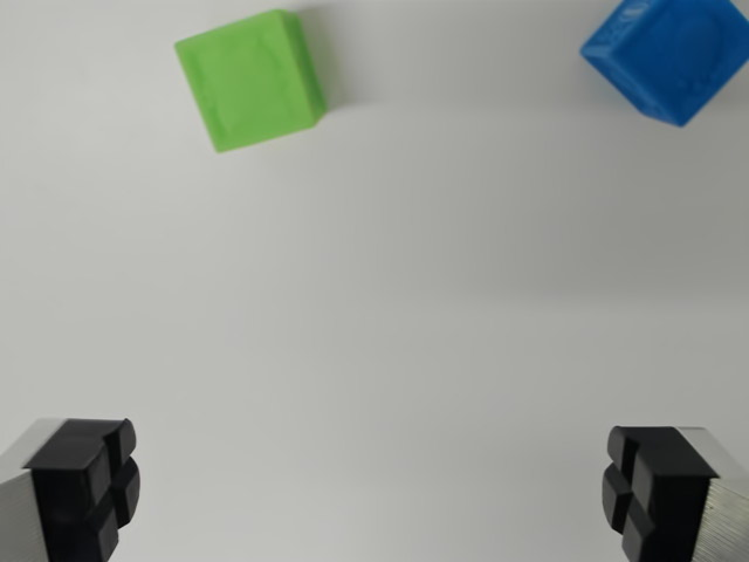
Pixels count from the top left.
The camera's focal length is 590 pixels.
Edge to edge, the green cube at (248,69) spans 6 centimeters.
